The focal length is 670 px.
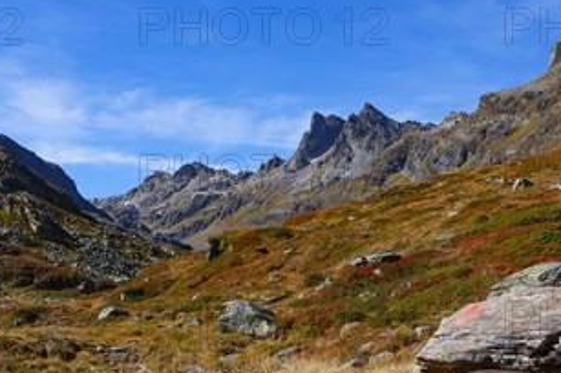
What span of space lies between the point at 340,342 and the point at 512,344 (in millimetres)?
17734

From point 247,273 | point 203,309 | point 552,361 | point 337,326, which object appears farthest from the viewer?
point 247,273

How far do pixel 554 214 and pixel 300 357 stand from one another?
1774 centimetres

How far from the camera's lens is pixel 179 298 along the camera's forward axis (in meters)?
50.0

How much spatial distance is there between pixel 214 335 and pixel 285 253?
23.0m

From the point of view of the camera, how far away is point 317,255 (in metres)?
47.6

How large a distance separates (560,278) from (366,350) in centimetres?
642

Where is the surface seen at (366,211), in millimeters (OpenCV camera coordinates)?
(8131, 2367, 62384)

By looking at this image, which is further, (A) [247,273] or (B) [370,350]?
(A) [247,273]

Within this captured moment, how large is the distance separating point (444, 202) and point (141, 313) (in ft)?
86.1

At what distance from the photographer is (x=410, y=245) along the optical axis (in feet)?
134

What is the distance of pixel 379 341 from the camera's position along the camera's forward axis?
22090mm

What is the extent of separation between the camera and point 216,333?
30.3 m

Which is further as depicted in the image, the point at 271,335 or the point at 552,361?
the point at 271,335

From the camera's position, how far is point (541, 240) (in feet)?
95.0

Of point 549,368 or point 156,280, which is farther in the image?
point 156,280

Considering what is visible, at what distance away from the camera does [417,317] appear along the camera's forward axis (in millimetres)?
24925

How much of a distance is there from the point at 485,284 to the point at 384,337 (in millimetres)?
5648

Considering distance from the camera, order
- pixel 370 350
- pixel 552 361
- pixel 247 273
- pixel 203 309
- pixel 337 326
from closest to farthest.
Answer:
1. pixel 552 361
2. pixel 370 350
3. pixel 337 326
4. pixel 203 309
5. pixel 247 273

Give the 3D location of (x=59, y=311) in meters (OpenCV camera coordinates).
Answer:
(-16.07, 9.19, 49.22)

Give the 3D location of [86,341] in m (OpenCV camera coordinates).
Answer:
(-9.40, 7.56, 32.72)

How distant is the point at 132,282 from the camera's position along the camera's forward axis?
6519cm

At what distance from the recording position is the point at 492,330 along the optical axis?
7332 mm
